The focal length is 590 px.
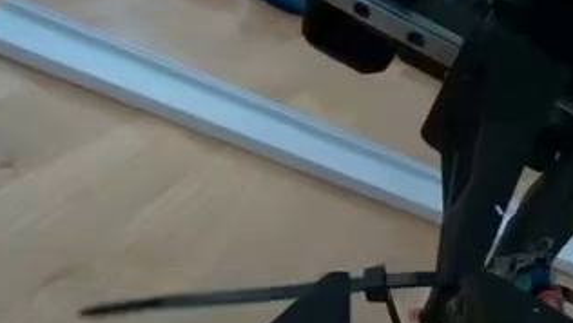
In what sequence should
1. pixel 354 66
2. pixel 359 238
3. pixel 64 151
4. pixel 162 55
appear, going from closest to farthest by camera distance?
1. pixel 354 66
2. pixel 64 151
3. pixel 359 238
4. pixel 162 55

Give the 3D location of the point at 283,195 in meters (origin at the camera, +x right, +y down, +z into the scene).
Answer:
(0.000, 0.018, 0.311)

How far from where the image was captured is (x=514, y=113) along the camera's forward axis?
0.164 m

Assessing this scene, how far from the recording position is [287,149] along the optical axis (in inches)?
13.19

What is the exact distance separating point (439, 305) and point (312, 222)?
142 mm

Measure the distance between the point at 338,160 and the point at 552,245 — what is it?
0.694 ft

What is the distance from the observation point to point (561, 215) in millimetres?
154

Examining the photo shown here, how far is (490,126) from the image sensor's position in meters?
0.165

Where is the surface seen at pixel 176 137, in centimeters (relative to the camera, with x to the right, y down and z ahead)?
(-5.6, -1.2, 31.7)

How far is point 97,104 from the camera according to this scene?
1.034ft

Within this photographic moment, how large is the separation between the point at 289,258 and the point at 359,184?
0.281 ft

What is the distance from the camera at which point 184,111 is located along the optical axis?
32.6 cm

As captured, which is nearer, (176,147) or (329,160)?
(176,147)

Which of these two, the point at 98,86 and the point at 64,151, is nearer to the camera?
the point at 64,151

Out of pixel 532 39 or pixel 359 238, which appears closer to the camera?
pixel 532 39

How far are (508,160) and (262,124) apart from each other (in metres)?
0.212

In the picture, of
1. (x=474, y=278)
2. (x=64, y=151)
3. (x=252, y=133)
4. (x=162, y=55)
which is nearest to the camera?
(x=474, y=278)

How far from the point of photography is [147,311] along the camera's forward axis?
0.217 meters

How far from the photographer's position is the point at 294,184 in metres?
0.323

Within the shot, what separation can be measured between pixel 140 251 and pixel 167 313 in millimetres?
32

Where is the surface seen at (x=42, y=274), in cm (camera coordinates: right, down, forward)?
(-8.4, 4.0, 21.5)

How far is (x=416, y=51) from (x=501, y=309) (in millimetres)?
134

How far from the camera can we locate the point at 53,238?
0.755 ft
